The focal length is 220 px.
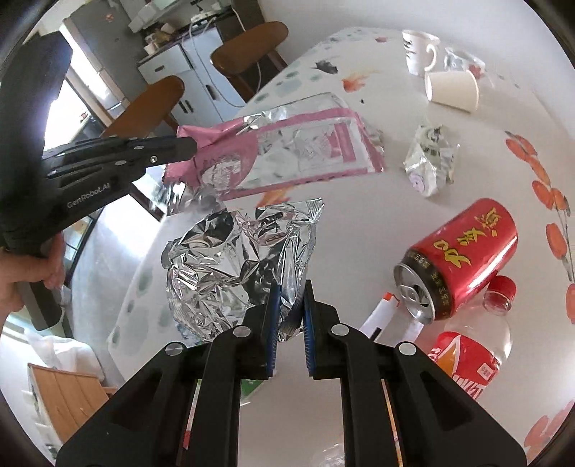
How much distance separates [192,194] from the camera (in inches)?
6.06

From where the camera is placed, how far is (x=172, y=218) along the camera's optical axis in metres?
0.281

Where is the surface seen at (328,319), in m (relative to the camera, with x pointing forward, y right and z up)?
(0.085, 0.016, -0.035)

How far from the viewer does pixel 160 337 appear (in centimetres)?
20.5

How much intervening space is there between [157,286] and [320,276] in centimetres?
20.1

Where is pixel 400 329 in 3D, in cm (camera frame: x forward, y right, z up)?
(15.2, 8.9, -7.8)

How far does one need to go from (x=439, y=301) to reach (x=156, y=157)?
0.210 metres

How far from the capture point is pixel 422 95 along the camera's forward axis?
282mm

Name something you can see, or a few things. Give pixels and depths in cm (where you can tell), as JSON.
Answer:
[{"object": "small crumpled wrapper", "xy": [429, 158], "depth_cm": 19.6}, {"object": "tipped paper cup", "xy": [453, 90], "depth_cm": 22.2}, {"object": "red label", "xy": [474, 345]}, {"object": "crumpled silver foil bag", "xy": [237, 262], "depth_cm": 11.3}, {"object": "red can", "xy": [460, 259], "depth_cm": 11.3}]

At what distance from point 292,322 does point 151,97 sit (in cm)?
77.2

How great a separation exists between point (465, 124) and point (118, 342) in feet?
2.050

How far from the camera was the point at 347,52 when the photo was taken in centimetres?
41.8

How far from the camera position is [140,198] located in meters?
0.612

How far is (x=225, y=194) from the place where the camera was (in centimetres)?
14.4

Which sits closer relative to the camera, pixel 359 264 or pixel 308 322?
pixel 308 322

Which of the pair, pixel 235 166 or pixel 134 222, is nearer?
pixel 235 166

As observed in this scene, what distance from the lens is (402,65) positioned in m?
0.344
